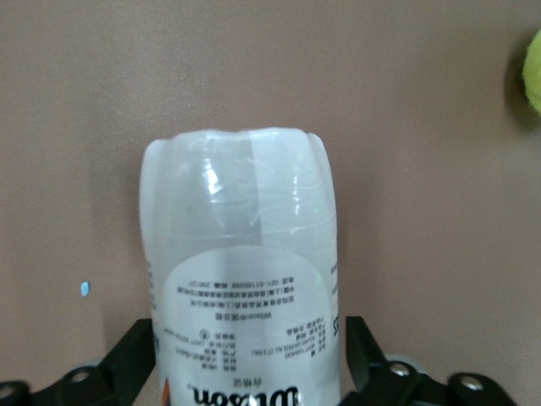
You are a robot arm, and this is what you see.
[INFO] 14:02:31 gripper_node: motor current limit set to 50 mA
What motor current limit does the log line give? 50 mA
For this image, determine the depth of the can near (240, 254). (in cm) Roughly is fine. 10 cm
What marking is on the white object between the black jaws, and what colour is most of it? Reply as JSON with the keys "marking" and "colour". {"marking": "printed text", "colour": "black"}
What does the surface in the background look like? A plain, smooth brown surface
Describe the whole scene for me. A white, plastic-wrapped cylindrical object with a printed label sits between two black gripper jaws at the bottom of the photo. Behind it is a plain brown surface with a small light-blue speck on the left. Part of a fuzzy yellow-green object shows at the right edge.
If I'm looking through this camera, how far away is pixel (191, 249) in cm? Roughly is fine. 10 cm
